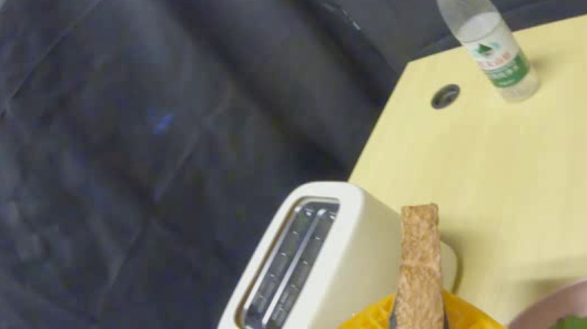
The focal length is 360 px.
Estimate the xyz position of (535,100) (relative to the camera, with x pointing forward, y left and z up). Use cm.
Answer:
(38.9, -30.8, 9.9)

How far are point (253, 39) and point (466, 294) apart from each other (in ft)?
2.196

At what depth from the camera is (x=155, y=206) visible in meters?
0.678

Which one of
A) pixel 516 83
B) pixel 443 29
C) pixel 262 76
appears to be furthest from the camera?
pixel 262 76

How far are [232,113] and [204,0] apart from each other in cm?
28.3

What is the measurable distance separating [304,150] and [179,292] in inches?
17.55

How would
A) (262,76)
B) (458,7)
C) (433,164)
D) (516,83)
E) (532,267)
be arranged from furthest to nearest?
(262,76) > (433,164) > (516,83) > (458,7) > (532,267)

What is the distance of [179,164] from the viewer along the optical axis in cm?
70.2

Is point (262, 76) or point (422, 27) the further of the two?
point (262, 76)

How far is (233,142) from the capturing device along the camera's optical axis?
0.745 m

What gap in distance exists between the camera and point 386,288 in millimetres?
267

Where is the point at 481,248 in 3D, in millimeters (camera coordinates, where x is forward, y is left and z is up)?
(329, -187, -103)

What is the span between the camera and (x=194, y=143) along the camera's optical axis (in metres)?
0.716

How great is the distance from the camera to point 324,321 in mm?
234

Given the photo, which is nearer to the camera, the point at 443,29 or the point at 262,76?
the point at 443,29

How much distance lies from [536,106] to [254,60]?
22.22 inches

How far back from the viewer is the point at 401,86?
2.270 feet

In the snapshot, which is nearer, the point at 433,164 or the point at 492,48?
the point at 492,48

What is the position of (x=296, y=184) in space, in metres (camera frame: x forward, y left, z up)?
(0.793, -0.006, -0.049)

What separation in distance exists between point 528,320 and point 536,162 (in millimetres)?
211

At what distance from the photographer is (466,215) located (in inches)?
14.69

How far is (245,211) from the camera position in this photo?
748 millimetres

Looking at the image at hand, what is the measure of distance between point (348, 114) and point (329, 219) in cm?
58.8
